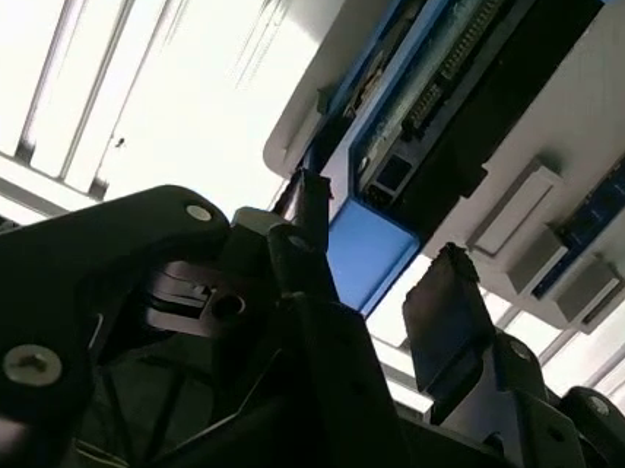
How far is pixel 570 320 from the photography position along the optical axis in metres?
0.30

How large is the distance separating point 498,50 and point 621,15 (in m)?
0.17

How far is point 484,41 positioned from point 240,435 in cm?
9.8

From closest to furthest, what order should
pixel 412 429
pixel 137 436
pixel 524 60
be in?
1. pixel 412 429
2. pixel 524 60
3. pixel 137 436

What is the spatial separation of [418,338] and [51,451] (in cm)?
9.6

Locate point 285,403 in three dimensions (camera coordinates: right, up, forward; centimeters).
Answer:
(-0.4, -2.4, 8.2)

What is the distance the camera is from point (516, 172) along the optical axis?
0.957ft

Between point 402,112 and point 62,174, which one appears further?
point 62,174

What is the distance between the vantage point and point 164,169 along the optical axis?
1.016ft

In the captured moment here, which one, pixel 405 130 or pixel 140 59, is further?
pixel 140 59

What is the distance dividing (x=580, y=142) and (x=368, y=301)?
0.19 m

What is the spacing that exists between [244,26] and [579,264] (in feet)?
0.70

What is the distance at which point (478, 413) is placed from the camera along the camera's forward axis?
106 mm

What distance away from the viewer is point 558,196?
0.30 metres

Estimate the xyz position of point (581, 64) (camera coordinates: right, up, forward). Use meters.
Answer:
(0.125, 0.078, 0.268)

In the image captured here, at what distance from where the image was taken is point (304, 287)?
0.10 meters

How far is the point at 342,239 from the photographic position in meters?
0.14

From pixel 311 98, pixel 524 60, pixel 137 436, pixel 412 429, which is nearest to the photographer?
pixel 412 429

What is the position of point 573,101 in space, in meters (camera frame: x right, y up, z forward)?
(0.124, 0.063, 0.275)

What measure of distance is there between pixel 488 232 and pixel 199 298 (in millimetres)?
225

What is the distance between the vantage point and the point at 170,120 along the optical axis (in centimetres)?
29.8

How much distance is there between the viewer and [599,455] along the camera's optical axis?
0.330ft

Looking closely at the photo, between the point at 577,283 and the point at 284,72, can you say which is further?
the point at 577,283
